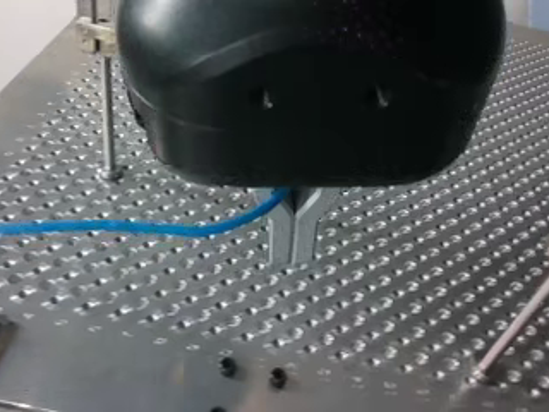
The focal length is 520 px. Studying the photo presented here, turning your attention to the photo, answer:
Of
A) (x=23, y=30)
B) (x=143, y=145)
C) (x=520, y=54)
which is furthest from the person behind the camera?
(x=23, y=30)

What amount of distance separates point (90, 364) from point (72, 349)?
1.5cm

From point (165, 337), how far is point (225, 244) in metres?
0.089

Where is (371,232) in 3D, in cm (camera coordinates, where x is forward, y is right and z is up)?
(41.2, 7.6, -2.1)

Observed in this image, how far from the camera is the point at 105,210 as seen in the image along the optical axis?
38.1 cm

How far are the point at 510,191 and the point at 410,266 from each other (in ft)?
0.510

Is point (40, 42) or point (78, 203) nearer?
point (78, 203)

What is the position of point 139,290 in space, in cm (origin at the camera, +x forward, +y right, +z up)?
(33.2, -8.7, -5.5)

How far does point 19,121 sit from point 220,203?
0.194 metres

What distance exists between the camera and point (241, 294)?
0.346m

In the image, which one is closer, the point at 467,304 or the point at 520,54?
the point at 467,304

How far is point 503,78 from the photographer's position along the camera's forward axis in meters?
0.667

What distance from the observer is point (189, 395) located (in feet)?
0.937

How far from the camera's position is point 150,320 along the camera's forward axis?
1.041 ft

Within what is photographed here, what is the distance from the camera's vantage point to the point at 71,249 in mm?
348

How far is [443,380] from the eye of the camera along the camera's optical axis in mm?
323

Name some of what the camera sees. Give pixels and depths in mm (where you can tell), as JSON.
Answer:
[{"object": "clip", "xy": [93, 35], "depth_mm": 330}, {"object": "blue cable", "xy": [78, 229]}, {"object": "post", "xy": [105, 112], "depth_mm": 374}]

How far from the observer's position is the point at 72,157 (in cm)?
41.9
